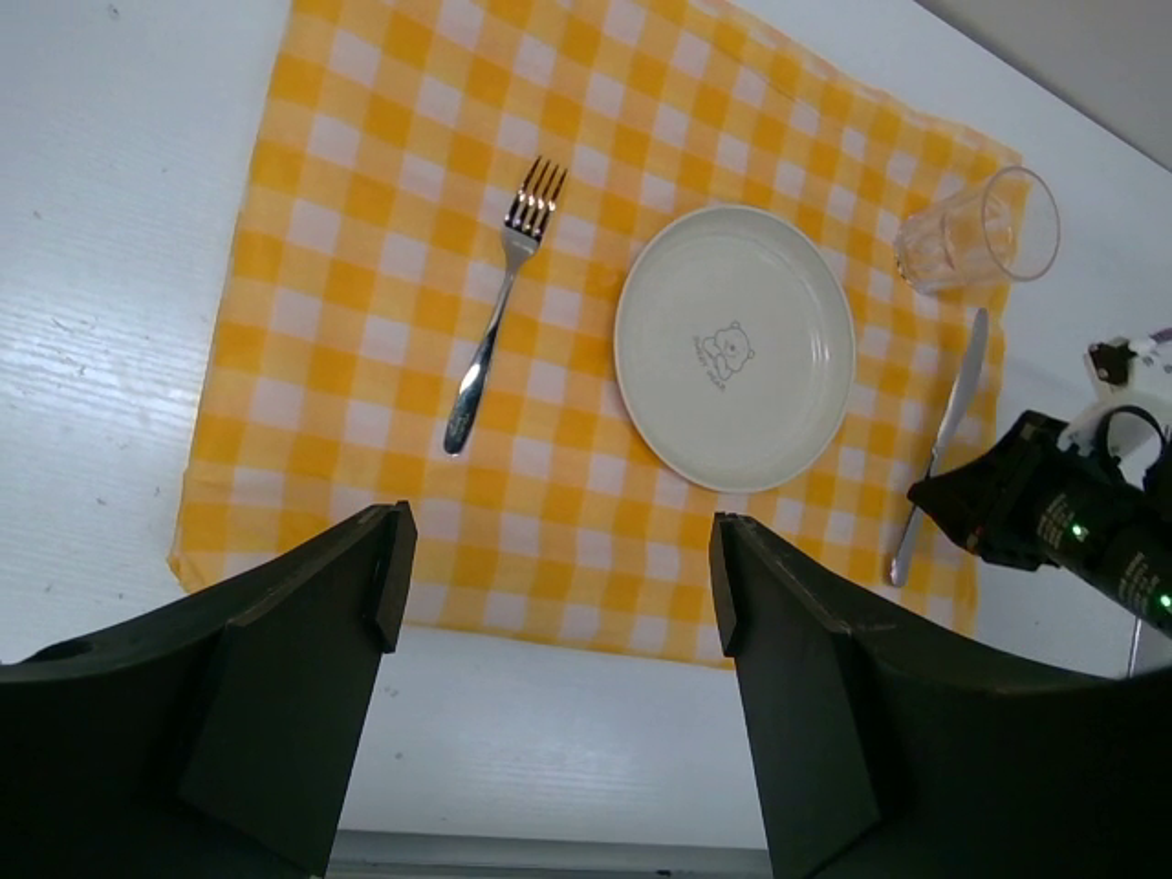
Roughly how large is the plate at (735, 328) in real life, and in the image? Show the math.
Physical size ≈ 19.9 cm
Opposite edges: (734, 206), (734, 491)
Size in the image = 491 - 206 = 285 px
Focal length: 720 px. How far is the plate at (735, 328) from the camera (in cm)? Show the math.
Distance from the camera = focal length * physical size / size in the image = 720 * 19.9 / 285 = 50.3 cm
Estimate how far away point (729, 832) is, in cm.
52.4
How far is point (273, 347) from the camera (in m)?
0.395
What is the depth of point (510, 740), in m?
0.458
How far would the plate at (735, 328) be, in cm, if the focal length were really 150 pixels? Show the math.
Distance from the camera = focal length * physical size / size in the image = 150 * 19.9 / 285 = 10.5 cm
